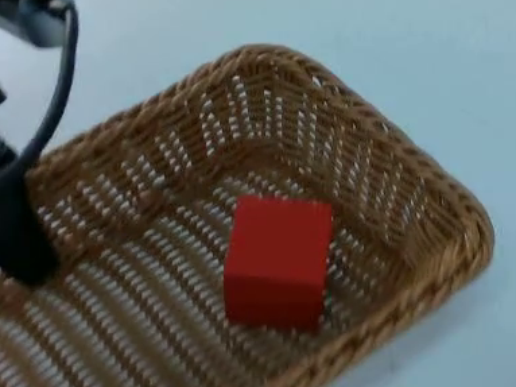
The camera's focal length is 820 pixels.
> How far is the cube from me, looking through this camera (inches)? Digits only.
20
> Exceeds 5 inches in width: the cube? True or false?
false
